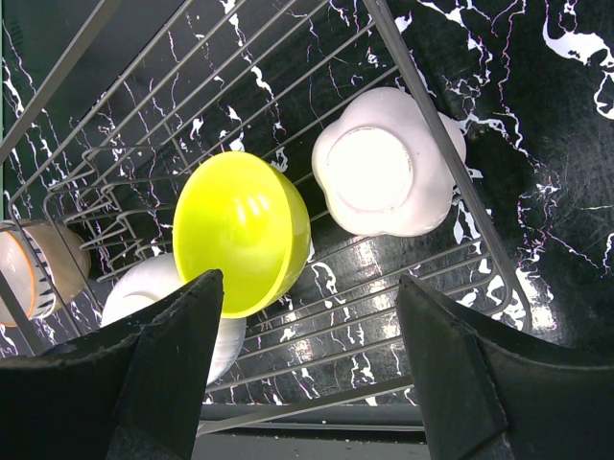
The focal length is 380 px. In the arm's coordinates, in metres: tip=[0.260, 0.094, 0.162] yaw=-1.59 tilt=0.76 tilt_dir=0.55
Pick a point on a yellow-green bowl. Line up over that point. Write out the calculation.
Yellow-green bowl: at (242, 218)
Spot straight below the gripper: (379, 230)
Gap right in the image ≈ -0.110 m
Gap up in the image ≈ -0.003 m
Image right, in the arm's axes = (cos(yaw), sin(yaw)) = (cos(-1.59), sin(-1.59)) = (-0.019, -1.000)
Image up, in the arm's axes = (-sin(yaw), cos(yaw)) = (1.000, -0.019)
Move = gap right × image right + gap up × image up = -0.110 × (-0.019, -1.000) + (-0.003) × (1.000, -0.019) = (-0.001, 0.110) m
Goal = tip + move = (0.260, 0.094) + (-0.001, 0.110) = (0.259, 0.204) m
Distance to move = √((-0.001)² + 0.110²) = 0.110 m
Lined up before the move (within 0.02 m)? 0.110 ≥ 0.02, so no
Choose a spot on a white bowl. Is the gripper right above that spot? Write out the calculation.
White bowl: at (150, 280)
Spot straight below the gripper: (379, 230)
Gap right in the image ≈ -0.161 m
Gap up in the image ≈ -0.045 m
Image right, in the arm's axes = (cos(yaw), sin(yaw)) = (cos(-1.59), sin(-1.59)) = (-0.019, -1.000)
Image up, in the arm's axes = (-sin(yaw), cos(yaw)) = (1.000, -0.019)
Move = gap right × image right + gap up × image up = -0.161 × (-0.019, -1.000) + (-0.045) × (1.000, -0.019) = (-0.042, 0.162) m
Goal = tip + move = (0.260, 0.094) + (-0.042, 0.162) = (0.218, 0.256) m
Distance to move = √((-0.042)² + 0.162²) = 0.167 m
Lined up (within 0.02 m)? 0.167 ≥ 0.02, so no
